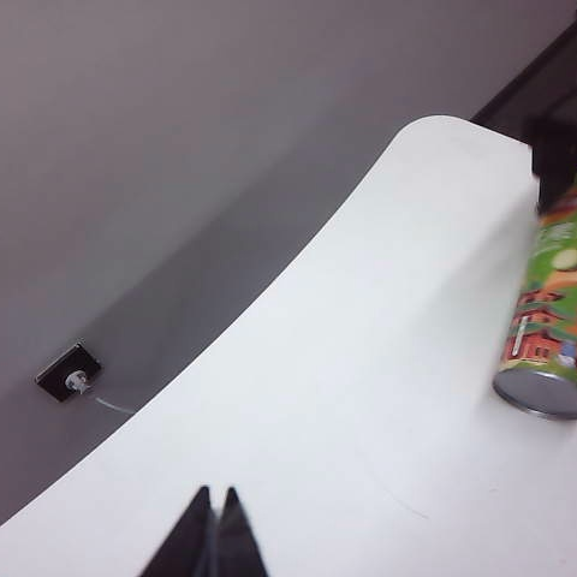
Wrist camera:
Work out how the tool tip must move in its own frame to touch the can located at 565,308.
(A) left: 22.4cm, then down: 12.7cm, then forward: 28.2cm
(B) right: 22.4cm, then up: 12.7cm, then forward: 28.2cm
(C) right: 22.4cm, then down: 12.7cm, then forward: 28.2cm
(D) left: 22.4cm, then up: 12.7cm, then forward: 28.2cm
C
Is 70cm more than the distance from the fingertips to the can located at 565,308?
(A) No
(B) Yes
B
